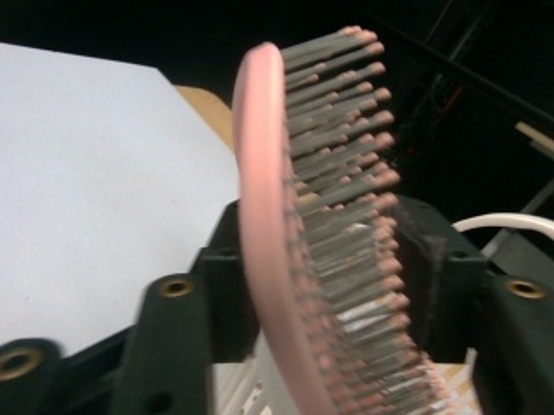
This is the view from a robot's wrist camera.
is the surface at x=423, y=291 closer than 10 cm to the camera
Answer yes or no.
Yes
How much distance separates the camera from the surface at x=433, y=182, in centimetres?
Maybe 171.8 cm.
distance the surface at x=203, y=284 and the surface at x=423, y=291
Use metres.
Around 0.047 m, point to point.
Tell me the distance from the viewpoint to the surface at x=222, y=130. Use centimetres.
Roughly 47.5 cm from the viewpoint.
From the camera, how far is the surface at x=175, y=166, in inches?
The surface at x=175, y=166 sits about 13.7 in away.
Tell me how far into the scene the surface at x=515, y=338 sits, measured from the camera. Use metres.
Estimated at 0.060 m.
